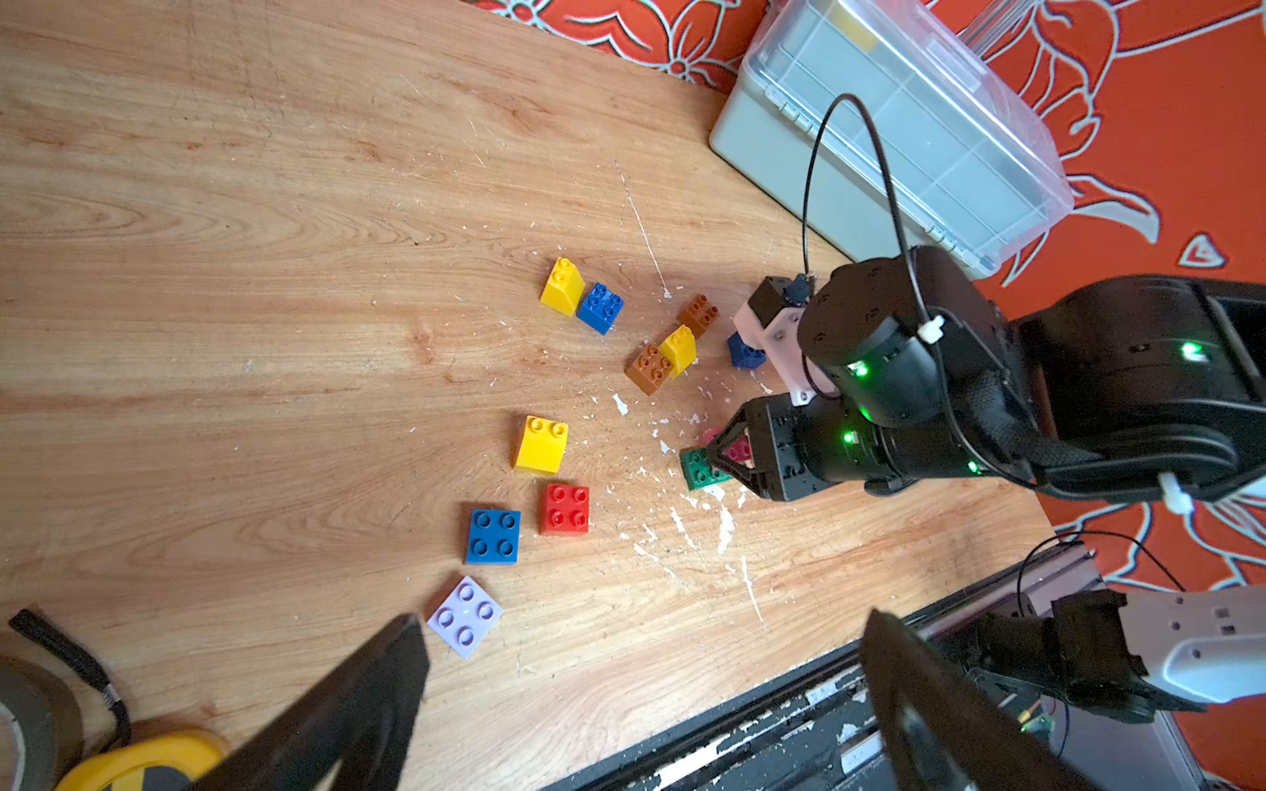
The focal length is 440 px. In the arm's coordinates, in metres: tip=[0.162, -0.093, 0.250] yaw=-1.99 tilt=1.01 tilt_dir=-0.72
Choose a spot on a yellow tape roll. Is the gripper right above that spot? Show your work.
Yellow tape roll: at (136, 759)
Spot straight below the gripper: (487, 630)
Error right in the picture ≈ -0.142 m
Error up in the picture ≈ -0.047 m
Picture right, in the arm's axes = (cos(yaw), sin(yaw)) = (cos(-1.99), sin(-1.99)) = (-0.407, -0.913)
Picture up, in the arm's axes = (-sin(yaw), cos(yaw)) = (0.913, -0.407)
Move = error right · picture right + error up · picture up = -0.142 · (-0.407, -0.913) + (-0.047) · (0.913, -0.407) = (0.015, 0.149) m
Target = tip + move = (0.162, -0.093) + (0.015, 0.149) = (0.177, 0.056) m
Length of the move = √(0.015² + 0.149²) = 0.150 m
Lined up (within 0.02 m)? 0.150 ≥ 0.02, so no
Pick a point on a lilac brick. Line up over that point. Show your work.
Lilac brick: at (465, 617)
Spot straight below the gripper: (487, 630)
Error right in the picture ≈ -0.014 m
Error up in the picture ≈ 0.006 m
Picture right, in the arm's axes = (cos(yaw), sin(yaw)) = (cos(-1.99), sin(-1.99)) = (-0.407, -0.913)
Picture up, in the arm's axes = (-sin(yaw), cos(yaw)) = (0.913, -0.407)
Move = error right · picture right + error up · picture up = -0.014 · (-0.407, -0.913) + 0.006 · (0.913, -0.407) = (0.011, 0.010) m
Target = tip + move = (0.162, -0.093) + (0.011, 0.010) = (0.173, -0.083) m
Length of the move = √(0.011² + 0.010²) = 0.015 m
Already lined up (within 0.02 m)? 0.015 < 0.02, so yes
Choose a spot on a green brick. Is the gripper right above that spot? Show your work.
Green brick: at (696, 471)
Spot straight below the gripper: (487, 630)
Error right in the picture ≈ 0.164 m
Error up in the picture ≈ 0.117 m
Picture right, in the arm's axes = (cos(yaw), sin(yaw)) = (cos(-1.99), sin(-1.99)) = (-0.407, -0.913)
Picture up, in the arm's axes = (-sin(yaw), cos(yaw)) = (0.913, -0.407)
Move = error right · picture right + error up · picture up = 0.164 · (-0.407, -0.913) + 0.117 · (0.913, -0.407) = (0.040, -0.197) m
Target = tip + move = (0.162, -0.093) + (0.040, -0.197) = (0.202, -0.290) m
Length of the move = √(0.040² + (-0.197)²) = 0.201 m
Lined up (within 0.02 m)? 0.201 ≥ 0.02, so no
